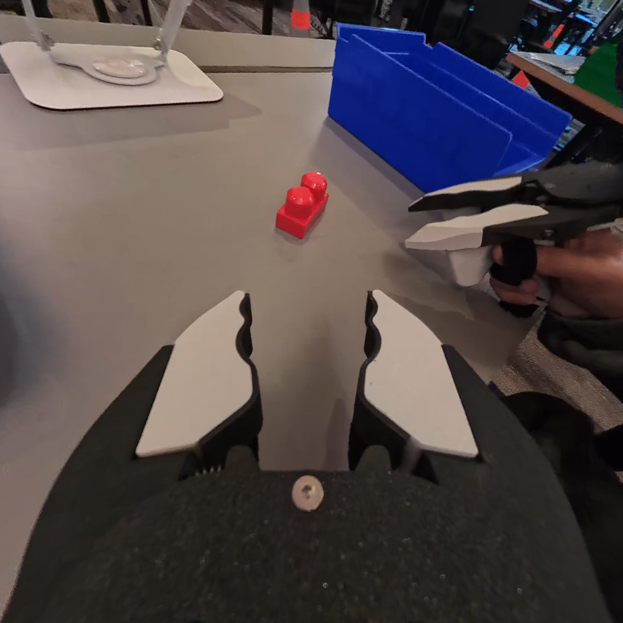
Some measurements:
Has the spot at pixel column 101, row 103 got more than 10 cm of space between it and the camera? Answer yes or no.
yes
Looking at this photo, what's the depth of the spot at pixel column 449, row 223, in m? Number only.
0.205
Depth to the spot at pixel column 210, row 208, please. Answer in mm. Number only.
260
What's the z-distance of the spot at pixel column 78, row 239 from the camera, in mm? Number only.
209
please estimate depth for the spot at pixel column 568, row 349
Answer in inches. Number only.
9.9
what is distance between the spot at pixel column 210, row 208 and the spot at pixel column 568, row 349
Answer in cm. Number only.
37.7
